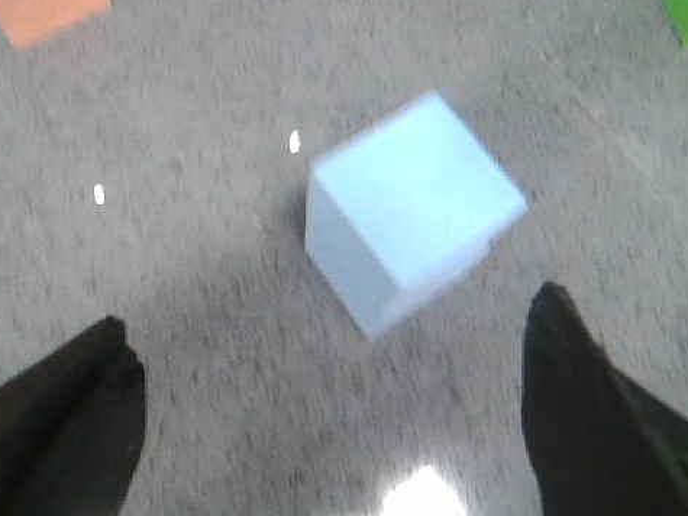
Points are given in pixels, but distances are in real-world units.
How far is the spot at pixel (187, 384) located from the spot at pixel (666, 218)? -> 27.1cm
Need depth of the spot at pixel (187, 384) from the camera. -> 35.1cm
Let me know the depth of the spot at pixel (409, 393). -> 35.8cm
